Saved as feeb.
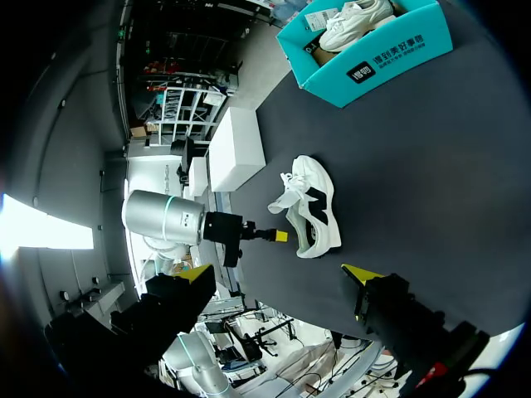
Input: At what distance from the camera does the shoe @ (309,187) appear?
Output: The shoe @ (309,187) lies at roughly 0.46 meters from the camera.
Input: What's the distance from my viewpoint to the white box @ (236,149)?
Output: The white box @ (236,149) is at a depth of 0.65 meters.
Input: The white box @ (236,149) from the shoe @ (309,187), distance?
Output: A straight line from the white box @ (236,149) to the shoe @ (309,187) would be 0.36 meters long.
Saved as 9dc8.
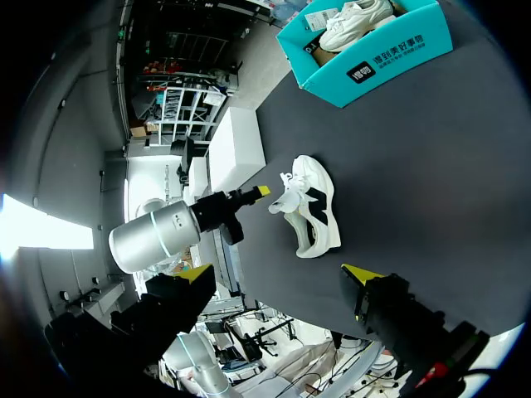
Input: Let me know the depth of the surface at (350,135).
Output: The distance from the camera to the surface at (350,135) comes out to 0.40 meters.
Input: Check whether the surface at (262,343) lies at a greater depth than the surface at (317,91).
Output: Yes.
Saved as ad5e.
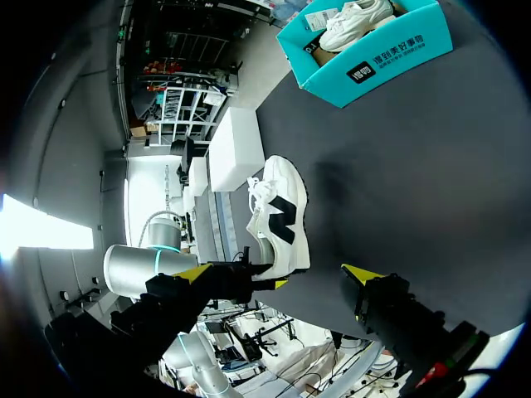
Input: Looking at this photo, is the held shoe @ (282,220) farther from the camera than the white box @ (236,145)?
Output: No.
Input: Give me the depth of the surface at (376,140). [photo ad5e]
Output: The camera depth at the surface at (376,140) is 0.34 meters.
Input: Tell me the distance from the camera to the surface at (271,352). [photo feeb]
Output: Relative to the camera, the surface at (271,352) sits at a depth of 2.46 meters.
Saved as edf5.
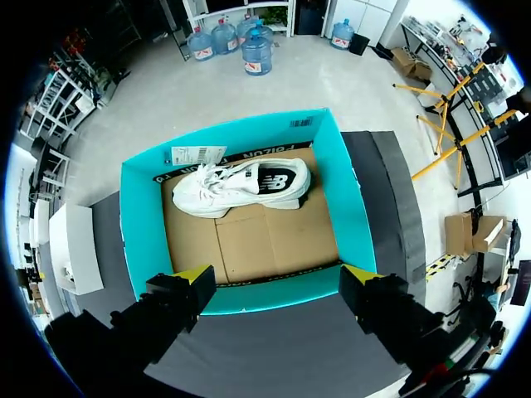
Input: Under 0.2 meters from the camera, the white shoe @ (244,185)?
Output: No.
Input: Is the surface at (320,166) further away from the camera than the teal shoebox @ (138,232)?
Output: Yes.
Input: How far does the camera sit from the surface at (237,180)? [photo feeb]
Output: Along the camera's viewing axis, the surface at (237,180) is 0.84 meters out.
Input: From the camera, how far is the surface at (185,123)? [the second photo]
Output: The surface at (185,123) appears at a camera distance of 3.78 meters.
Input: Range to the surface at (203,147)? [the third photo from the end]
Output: The camera is separated from the surface at (203,147) by 3.88 meters.
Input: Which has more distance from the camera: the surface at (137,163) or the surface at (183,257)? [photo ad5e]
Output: Of the two, the surface at (183,257) and the surface at (137,163), the farther is the surface at (137,163).
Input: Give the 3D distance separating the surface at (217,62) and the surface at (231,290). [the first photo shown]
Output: The distance of the surface at (217,62) from the surface at (231,290) is about 4.97 meters.
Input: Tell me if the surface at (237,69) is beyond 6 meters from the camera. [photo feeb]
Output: No.
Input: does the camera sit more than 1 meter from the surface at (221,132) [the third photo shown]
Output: No.
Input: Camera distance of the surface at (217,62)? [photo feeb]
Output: Relative to the camera, the surface at (217,62) sits at a depth of 3.21 meters.
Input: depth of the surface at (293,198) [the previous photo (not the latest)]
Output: Along the camera's viewing axis, the surface at (293,198) is 0.38 meters out.
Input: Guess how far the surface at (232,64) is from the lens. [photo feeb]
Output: Looking through the camera, the surface at (232,64) is about 2.77 meters away.
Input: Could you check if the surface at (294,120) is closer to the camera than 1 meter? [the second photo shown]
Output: Yes.
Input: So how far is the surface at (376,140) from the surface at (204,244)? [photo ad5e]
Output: distance from the surface at (376,140) to the surface at (204,244) is roughly 2.10 meters
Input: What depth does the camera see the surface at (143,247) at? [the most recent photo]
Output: The camera depth at the surface at (143,247) is 0.26 meters.
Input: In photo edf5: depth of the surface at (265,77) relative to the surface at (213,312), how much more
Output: The depth gap between the surface at (213,312) and the farther surface at (265,77) is 1.15 meters.
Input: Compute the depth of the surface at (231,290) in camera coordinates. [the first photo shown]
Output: Looking through the camera, the surface at (231,290) is about 1.33 meters away.
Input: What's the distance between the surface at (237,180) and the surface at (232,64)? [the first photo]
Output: The surface at (237,180) and the surface at (232,64) sit about 3.56 meters from each other.
